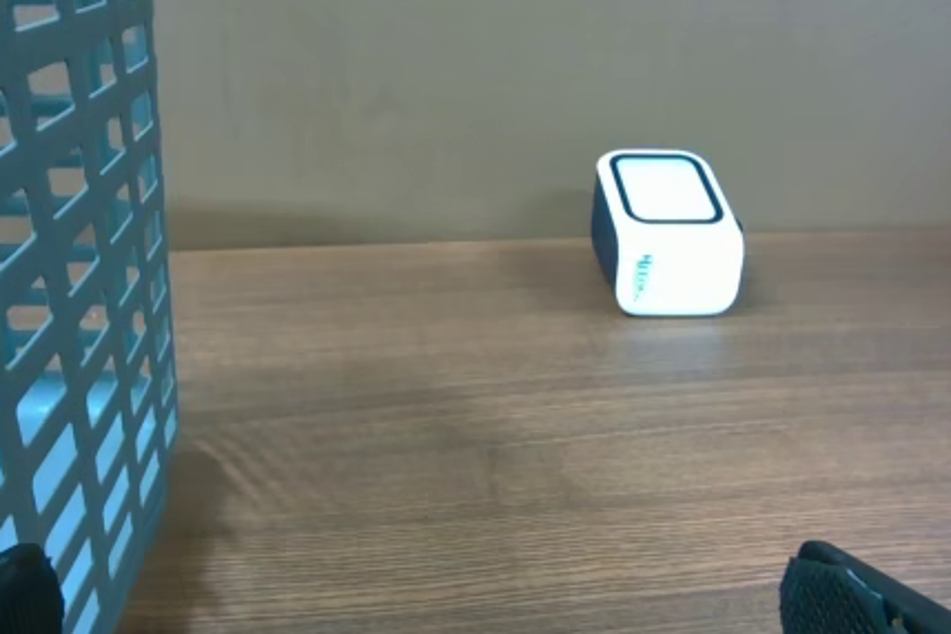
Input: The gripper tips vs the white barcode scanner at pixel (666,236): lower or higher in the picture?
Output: lower
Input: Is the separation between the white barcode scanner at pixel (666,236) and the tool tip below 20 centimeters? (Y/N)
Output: N
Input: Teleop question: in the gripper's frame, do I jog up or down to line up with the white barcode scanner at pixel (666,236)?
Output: down
